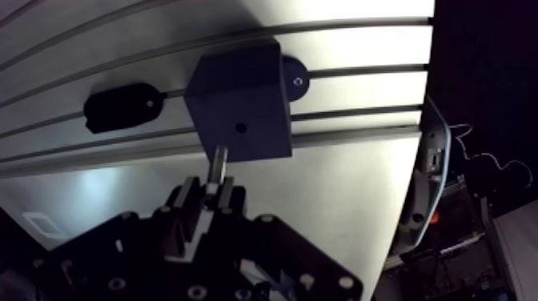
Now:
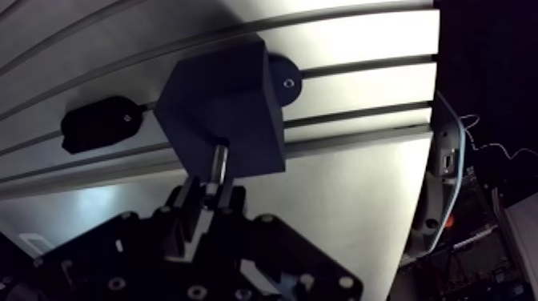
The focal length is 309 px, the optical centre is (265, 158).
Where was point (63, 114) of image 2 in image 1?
[87, 96]
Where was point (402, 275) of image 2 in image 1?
[389, 278]
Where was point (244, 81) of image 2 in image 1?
[264, 77]
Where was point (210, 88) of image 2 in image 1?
[234, 81]
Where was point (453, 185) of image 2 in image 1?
[438, 182]
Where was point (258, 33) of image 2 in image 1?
[275, 36]
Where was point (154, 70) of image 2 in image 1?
[179, 62]
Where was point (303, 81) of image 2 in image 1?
[311, 80]
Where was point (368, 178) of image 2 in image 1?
[362, 171]
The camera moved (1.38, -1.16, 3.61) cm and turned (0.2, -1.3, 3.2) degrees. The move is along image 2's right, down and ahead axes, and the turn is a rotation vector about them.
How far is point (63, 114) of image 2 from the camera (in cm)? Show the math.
In image 1: (87, 96)
Lens distortion: too large to triangulate
Depth by eye ≈ 27.5 cm
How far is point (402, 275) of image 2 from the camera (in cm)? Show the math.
In image 1: (389, 278)
Lens distortion: too large to triangulate
Depth by eye ≈ 189.9 cm
